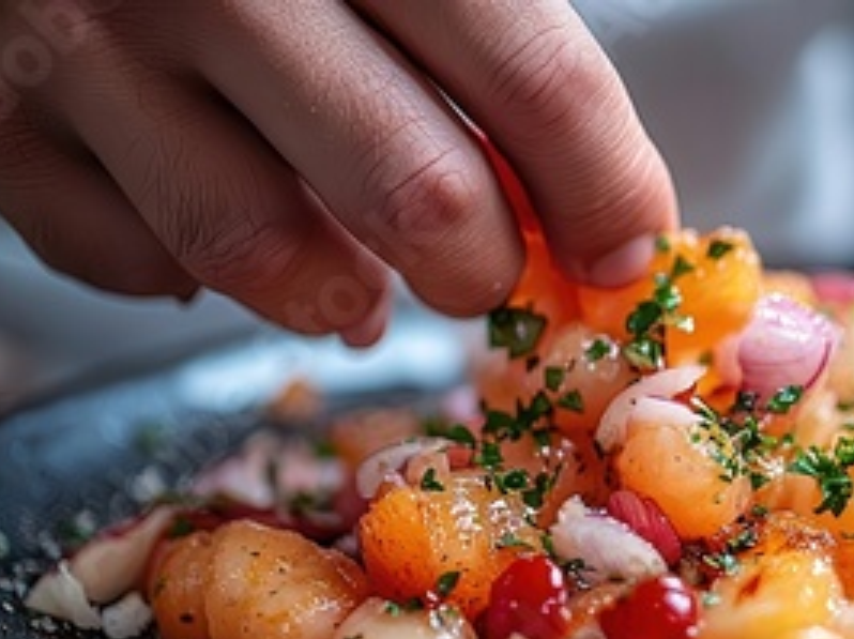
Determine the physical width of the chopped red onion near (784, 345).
Something like 1.4 centimetres.
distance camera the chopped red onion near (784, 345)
Maybe 34.5 centimetres.
